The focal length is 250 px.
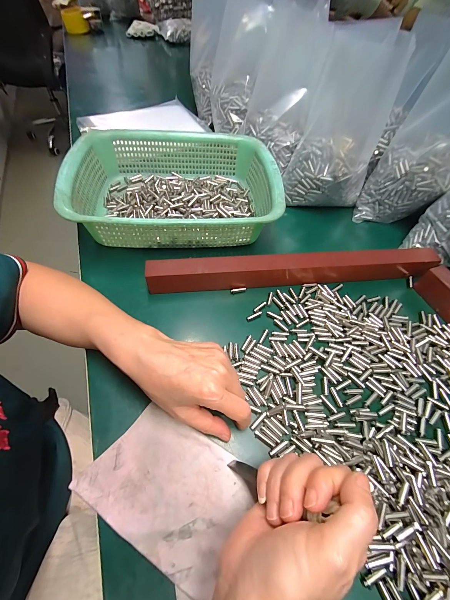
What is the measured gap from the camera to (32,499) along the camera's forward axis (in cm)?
23.2

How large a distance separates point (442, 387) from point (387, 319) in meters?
0.091

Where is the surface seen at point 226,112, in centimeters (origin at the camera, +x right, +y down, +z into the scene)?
(0.3, -38.6, 52.1)

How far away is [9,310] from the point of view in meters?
0.261

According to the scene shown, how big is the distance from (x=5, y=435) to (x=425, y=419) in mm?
381

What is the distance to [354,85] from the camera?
360 millimetres

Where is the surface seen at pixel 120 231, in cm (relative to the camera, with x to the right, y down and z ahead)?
(-13.4, -8.8, 32.5)

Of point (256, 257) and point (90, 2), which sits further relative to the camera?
point (90, 2)

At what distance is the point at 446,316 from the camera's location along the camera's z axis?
0.330 meters

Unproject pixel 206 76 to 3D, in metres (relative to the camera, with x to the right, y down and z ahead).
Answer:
(-0.042, -0.500, 0.566)

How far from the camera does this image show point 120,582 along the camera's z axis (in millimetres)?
186

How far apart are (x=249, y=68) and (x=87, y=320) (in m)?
0.553

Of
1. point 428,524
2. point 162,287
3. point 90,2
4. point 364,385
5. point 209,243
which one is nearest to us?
point 428,524

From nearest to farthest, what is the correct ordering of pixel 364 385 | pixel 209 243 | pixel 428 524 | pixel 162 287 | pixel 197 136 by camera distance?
1. pixel 428 524
2. pixel 364 385
3. pixel 162 287
4. pixel 209 243
5. pixel 197 136

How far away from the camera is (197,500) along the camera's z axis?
21.4 cm

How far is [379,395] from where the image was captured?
272 millimetres

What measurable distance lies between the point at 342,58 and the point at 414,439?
0.477 metres

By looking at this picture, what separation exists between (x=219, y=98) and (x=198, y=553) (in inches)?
27.21

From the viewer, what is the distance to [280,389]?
0.269 m

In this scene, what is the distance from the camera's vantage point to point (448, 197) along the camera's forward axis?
1.172 feet

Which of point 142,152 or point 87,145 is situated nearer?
point 87,145

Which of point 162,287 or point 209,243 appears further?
point 209,243

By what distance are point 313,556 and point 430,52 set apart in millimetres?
587
